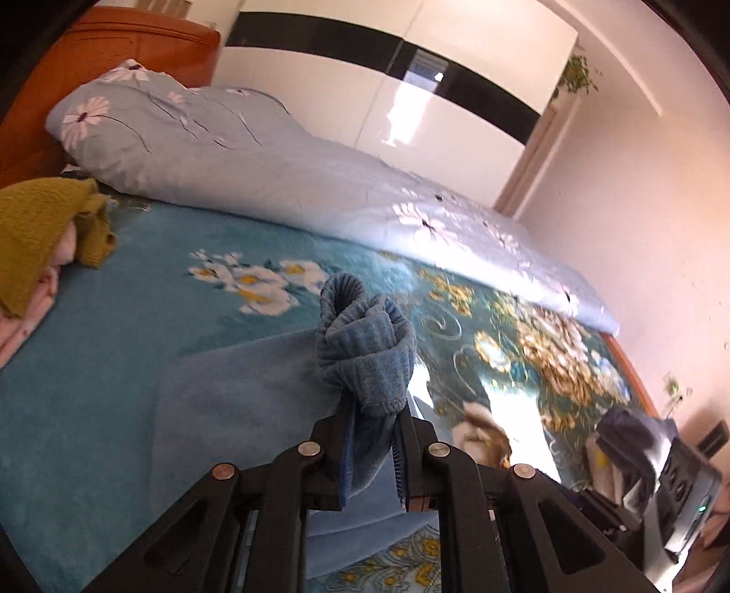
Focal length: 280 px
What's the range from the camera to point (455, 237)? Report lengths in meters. 0.612 m
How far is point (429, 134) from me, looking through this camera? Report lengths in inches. 56.4 in
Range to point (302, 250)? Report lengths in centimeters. 45.0 cm
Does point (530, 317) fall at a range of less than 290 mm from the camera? No
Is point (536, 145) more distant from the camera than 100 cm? Yes
